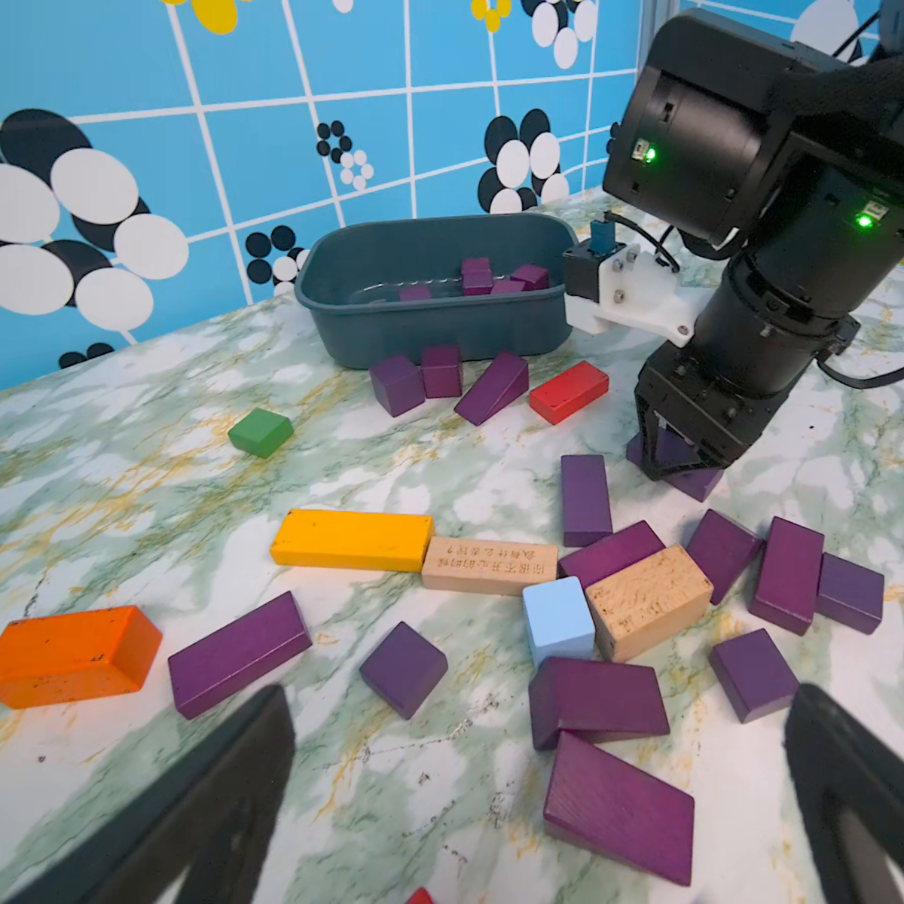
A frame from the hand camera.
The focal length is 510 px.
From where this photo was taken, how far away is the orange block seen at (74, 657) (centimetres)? 23.5 centimetres
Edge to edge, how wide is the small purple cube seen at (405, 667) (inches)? 1.3 inches
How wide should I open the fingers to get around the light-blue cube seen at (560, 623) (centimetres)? 3.1 centimetres
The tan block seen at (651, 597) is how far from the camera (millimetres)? 253 millimetres
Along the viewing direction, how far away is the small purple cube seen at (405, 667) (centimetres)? 24.6 centimetres
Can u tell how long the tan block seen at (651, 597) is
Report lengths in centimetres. 6.3 centimetres
